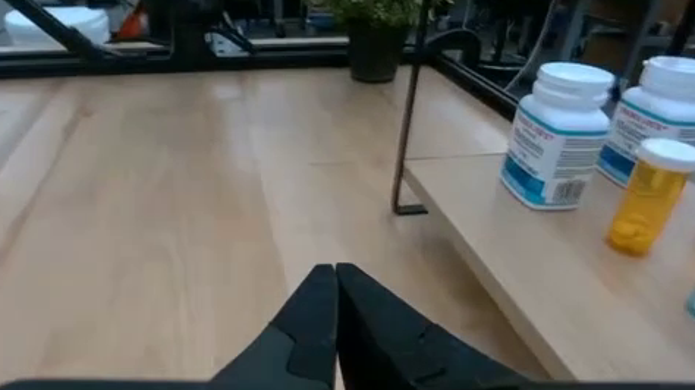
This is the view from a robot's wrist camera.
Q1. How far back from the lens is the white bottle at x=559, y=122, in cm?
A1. 27.4 cm

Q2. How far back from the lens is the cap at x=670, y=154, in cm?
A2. 23.2 cm

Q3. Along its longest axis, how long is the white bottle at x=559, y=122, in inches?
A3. 3.5 in

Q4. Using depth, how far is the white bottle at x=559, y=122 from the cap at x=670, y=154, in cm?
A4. 5.7 cm

